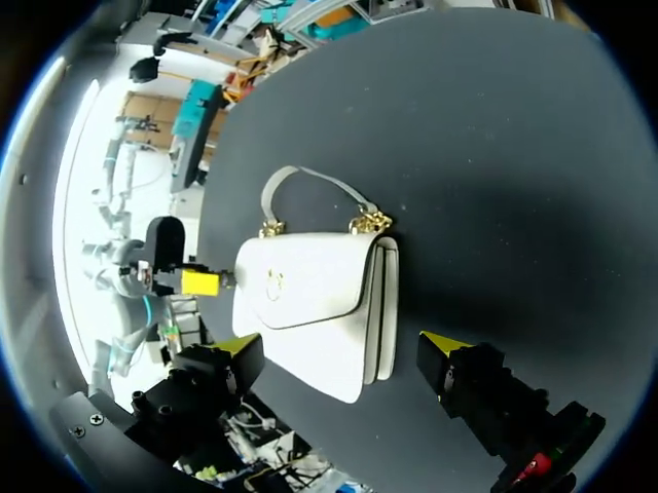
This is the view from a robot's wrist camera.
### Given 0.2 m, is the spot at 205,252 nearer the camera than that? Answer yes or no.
No

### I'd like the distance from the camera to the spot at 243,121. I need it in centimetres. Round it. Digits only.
43

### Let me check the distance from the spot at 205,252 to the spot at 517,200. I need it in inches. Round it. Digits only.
26

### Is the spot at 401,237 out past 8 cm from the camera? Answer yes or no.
Yes

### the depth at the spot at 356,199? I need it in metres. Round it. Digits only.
0.21

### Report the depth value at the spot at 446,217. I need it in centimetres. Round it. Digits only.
16

